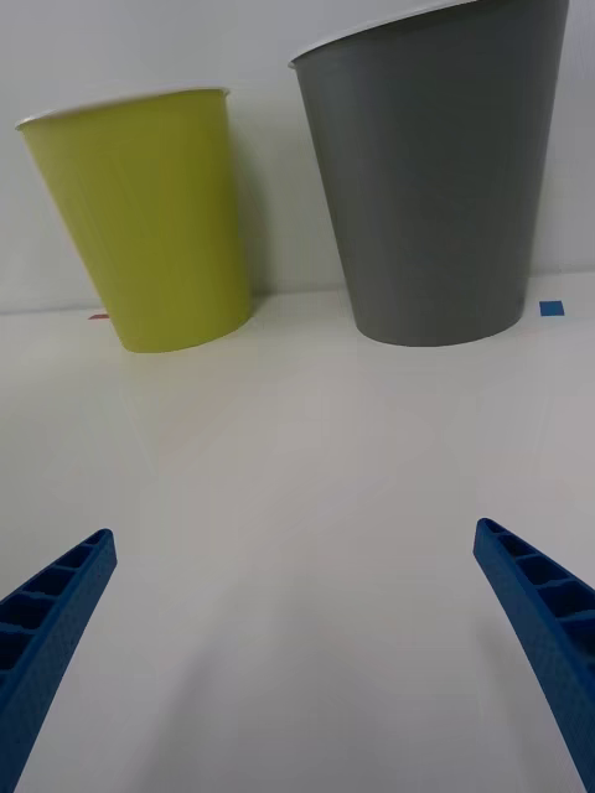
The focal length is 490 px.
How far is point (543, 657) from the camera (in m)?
0.103
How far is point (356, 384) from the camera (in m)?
0.377
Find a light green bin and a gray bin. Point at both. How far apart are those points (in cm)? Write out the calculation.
Light green bin: at (156, 223), depth ≈ 45.2 cm
Gray bin: at (433, 187), depth ≈ 34.6 cm
Difference across the image ≈ 22.9 cm
Depth difference = 45.2 - 34.6 = 10.6 cm
Distance = √(difference across the image² + depth difference²) = √(22.9² + 10.6²) = 25.2 cm
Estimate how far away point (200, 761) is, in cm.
16.2
